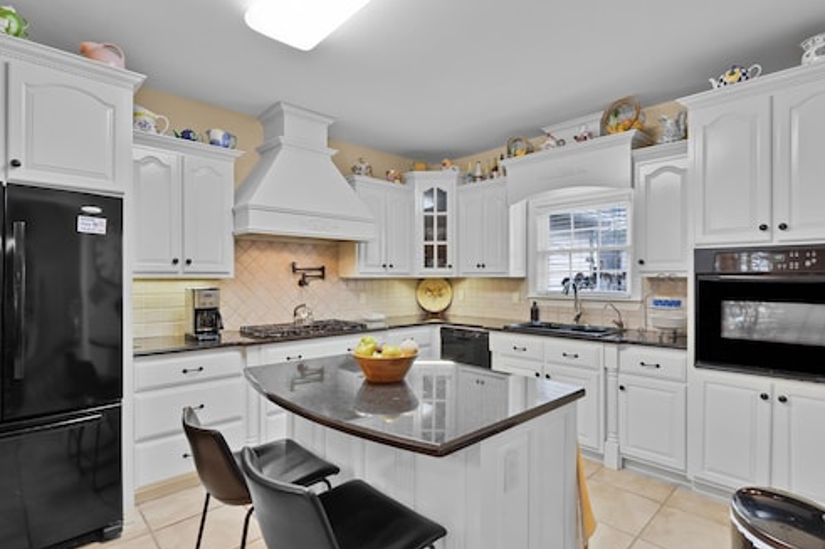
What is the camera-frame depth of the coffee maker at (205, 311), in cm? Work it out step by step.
Edges: (205, 287), (205, 341)
True size parallel to the image plane ≈ 39.0 cm
Apparent size = 341 − 287 = 54 px
Focal length ≈ 450 px
Distance from the camera = focal length × true size ÷ apparent size = 450 × 39.0 ÷ 54 = 325.0 cm
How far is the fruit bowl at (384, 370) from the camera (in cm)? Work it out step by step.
Edges: (354, 359), (415, 359)
True size parallel to the image plane ≈ 23.8 cm
Apparent size = 415 − 354 = 61 px
Distance from the camera = focal length × true size ÷ apparent size = 450 × 23.8 ÷ 61 = 175.6 cm
